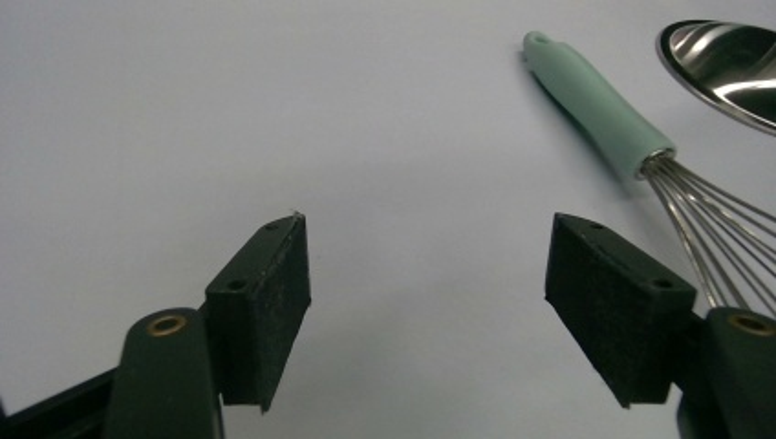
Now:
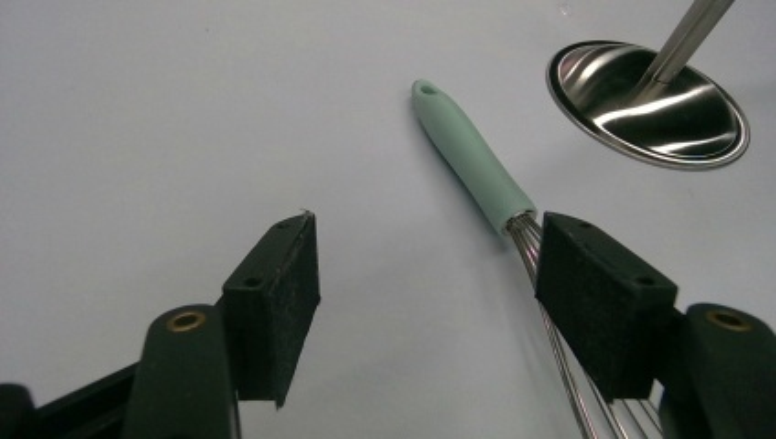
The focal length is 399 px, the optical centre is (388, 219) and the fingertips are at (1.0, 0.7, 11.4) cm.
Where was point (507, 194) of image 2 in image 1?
[639, 135]
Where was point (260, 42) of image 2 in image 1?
out of view
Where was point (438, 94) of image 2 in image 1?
[554, 43]
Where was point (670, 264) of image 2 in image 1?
out of view
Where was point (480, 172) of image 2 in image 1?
[607, 114]
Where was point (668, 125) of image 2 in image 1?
out of view
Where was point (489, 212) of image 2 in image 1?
[618, 154]
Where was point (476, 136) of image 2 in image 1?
[600, 82]
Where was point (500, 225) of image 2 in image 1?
[633, 167]
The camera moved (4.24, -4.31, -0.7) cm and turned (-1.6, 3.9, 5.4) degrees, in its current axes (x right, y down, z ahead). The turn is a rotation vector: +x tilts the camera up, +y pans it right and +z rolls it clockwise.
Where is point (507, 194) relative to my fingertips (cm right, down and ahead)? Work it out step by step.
Same point in image 1: (639, 135)
Lens distortion: small
With the camera's turn undone = (639, 135) rotated by (1.6, -3.9, -5.4) degrees = (595, 105)
Disparity in y = 105 - 194 = -89 px
Pixels from centre = 105 - 219 = -114 px
Depth = (focal length · move down - pixels from centre · move ahead) / disparity = (399 · (-4.31) - (-114) · (-0.7)) / (-89) = (-1719.69 - 79.8) / (-89) = -1799.49 / (-89) = 20.2 cm
Right of the camera = (x - centre x) · depth / focal length = (507 - 388) · 20.2 / 399 = 6.0 cm
Down from the camera = (y - centre y) · depth / focal length = (194 - 219) · 20.2 / 399 = -1.3 cm
Offset = (right, down, depth) - fingertips = (6.0, -1.3, 20.2) - (1.0, 0.7, 11.4) = (5.0, -2.0, 8.8) cm
If I closed now, would that point be between the fingertips? no
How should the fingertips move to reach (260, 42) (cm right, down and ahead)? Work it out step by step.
Same point in image 1: out of view, so can't triangulate
Estimated depth ≈ 29.8 cm
Right of the camera = (x - centre x) · depth / focal length = (260 - 388) · 29.8 / 399 = -9.6 cm
Down from the camera = (y - centre y) · depth / focal length = (42 - 219) · 29.8 / 399 = -13.2 cm
Offset = (right, down, depth) - fingertips = (-9.6, -13.2, 29.8) - (1.0, 0.7, 11.4) = (-10.6, -13.9, 18.4) cm
If I closed now, would that point be between the fingertips? no
